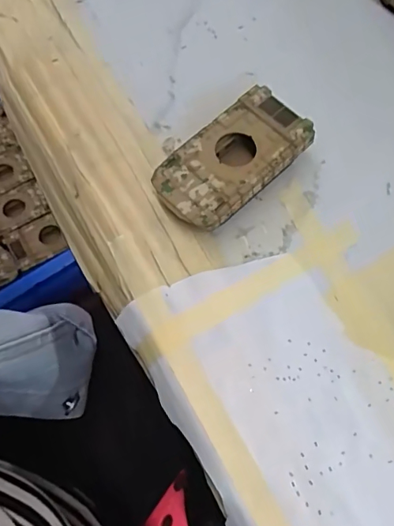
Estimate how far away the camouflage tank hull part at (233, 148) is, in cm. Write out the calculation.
Edge pixels: (170, 212), (289, 108)
True span ≈ 9.7 cm
Span in pixels = sqrt((289 - 170)^2 + (212 - 108)^2) = 158 px
Focal length ≈ 470 px
Depth = focal length * true span / span in pixels = 470 * 9.7 / 158 = 28.9 cm
